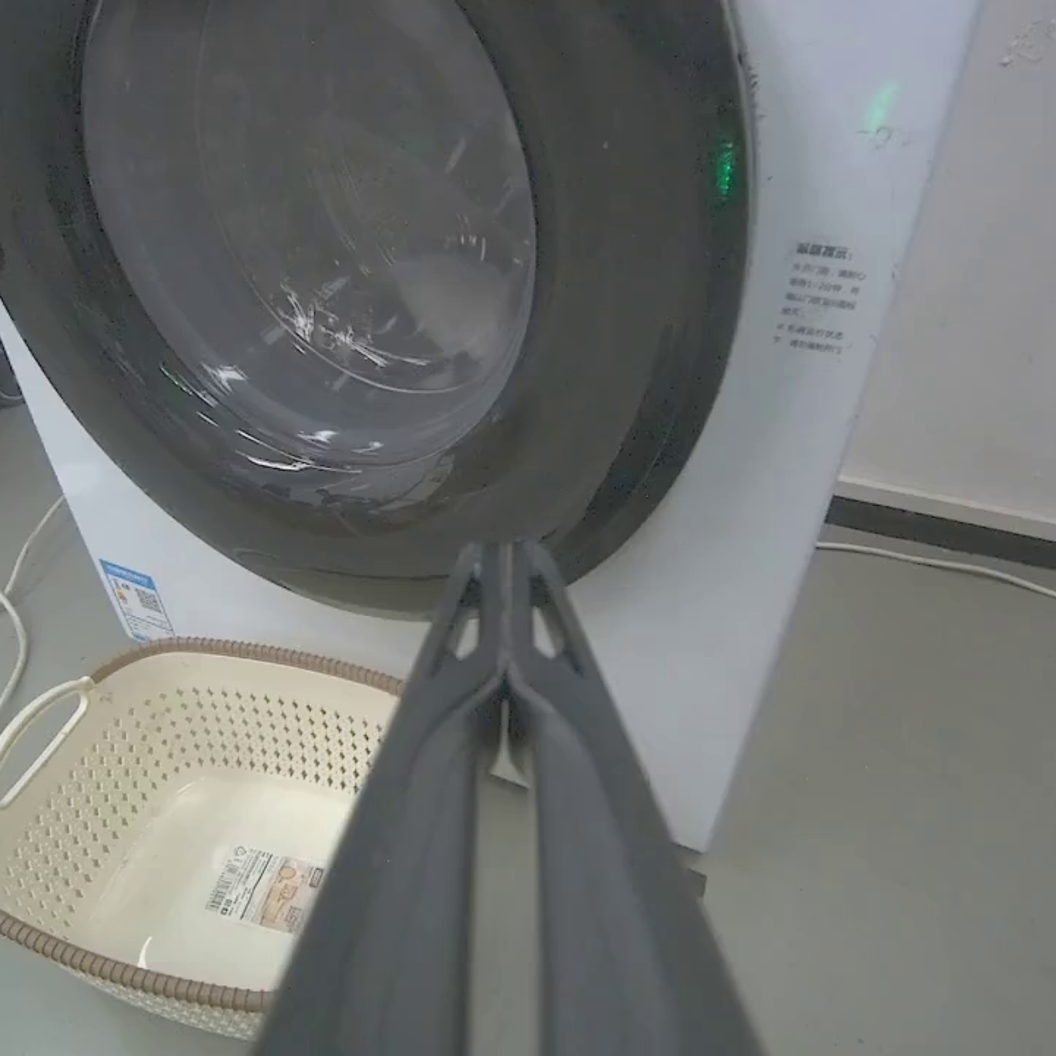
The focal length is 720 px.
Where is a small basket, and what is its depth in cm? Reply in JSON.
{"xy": [143, 860], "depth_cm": 59.0}
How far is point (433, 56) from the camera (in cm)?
34.0
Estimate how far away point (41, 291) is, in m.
0.471
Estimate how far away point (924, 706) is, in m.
0.711
